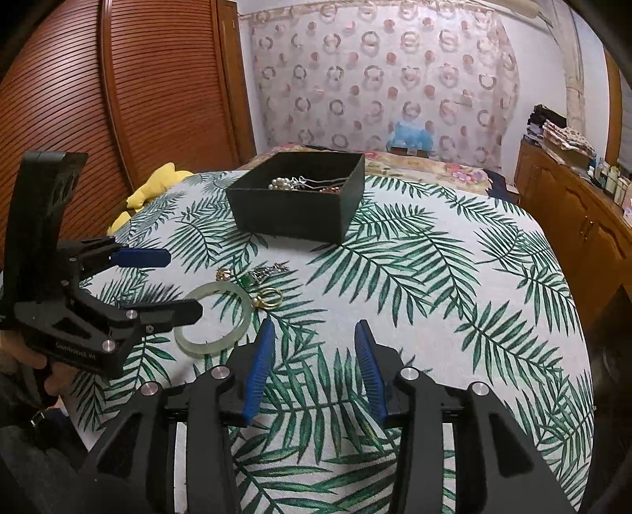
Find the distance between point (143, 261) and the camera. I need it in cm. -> That's 18.5 cm.
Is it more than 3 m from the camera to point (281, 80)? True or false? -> False
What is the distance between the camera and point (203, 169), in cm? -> The depth is 114.2 cm.
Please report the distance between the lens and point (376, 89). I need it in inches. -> Approximately 61.5 in.
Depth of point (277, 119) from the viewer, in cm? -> The camera is 203.0 cm from point (277, 119).
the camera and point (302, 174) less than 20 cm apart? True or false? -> False
